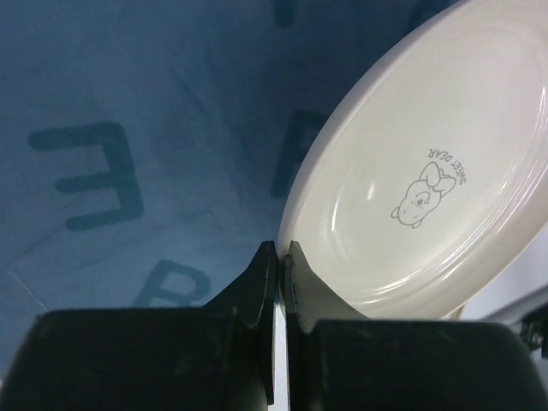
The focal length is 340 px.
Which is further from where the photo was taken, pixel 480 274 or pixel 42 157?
pixel 480 274

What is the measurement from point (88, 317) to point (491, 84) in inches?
6.93

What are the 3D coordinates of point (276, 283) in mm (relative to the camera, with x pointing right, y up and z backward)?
(-1, -23, -101)

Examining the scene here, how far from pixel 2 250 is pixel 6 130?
0.219 ft

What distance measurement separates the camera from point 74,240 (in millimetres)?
187

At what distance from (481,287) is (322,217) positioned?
147 mm

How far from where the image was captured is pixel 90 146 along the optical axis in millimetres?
168

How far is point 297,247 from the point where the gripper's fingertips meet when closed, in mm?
22

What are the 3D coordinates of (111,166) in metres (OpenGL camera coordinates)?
(-0.088, 0.021, -0.176)

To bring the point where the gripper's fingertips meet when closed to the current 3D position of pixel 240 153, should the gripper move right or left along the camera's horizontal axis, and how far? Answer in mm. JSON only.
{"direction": "left", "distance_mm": 23}

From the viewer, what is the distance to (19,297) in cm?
19.2

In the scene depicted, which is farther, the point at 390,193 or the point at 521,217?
the point at 521,217

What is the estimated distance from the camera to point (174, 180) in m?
0.190

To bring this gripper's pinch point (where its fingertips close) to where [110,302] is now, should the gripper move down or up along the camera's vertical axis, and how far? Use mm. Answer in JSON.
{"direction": "down", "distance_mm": 43}

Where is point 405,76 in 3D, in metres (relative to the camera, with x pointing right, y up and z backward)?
(0.047, 0.048, -0.124)

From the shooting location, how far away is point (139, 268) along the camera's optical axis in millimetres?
209

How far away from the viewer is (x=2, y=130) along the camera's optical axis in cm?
15.3

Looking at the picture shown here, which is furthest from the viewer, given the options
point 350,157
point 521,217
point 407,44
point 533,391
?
point 521,217

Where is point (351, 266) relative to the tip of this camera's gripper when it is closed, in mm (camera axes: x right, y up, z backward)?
(38, -13, -29)

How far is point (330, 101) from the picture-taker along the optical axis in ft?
0.652

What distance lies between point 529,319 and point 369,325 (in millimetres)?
508

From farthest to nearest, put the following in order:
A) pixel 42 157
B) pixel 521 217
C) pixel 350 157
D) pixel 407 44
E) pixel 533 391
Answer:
pixel 521 217, pixel 42 157, pixel 350 157, pixel 407 44, pixel 533 391

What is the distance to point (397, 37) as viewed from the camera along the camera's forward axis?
19.4cm

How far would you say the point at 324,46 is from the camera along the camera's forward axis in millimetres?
183

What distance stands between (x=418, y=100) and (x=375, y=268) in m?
0.096

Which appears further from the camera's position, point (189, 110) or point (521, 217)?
point (521, 217)

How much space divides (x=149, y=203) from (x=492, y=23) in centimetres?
18.1
